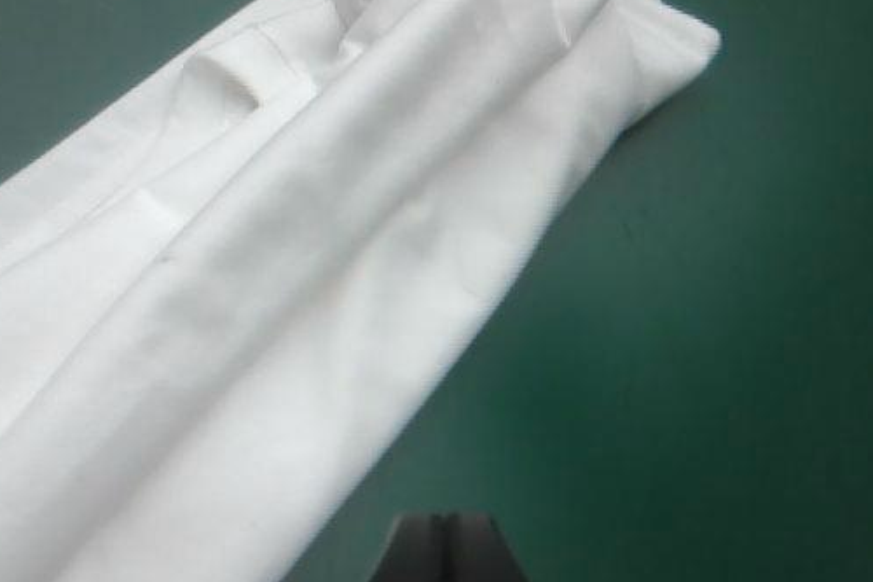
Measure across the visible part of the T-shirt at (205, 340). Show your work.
True size ≈ 14.1 cm
Edges: (9, 180), (365, 471)
Size in the image = √((365 - 9)² + (471 - 180)²) = 460 px
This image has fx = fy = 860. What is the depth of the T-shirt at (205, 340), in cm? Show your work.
Depth = focal length · true size / size in the image = 860 · 14.1 / 460 = 26.4 cm
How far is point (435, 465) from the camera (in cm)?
28.9
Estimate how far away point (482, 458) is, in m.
0.30
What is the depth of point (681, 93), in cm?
38.5
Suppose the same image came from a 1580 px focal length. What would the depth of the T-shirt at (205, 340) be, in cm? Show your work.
Depth = focal length · true size / size in the image = 1580 · 14.1 / 460 = 48.4 cm
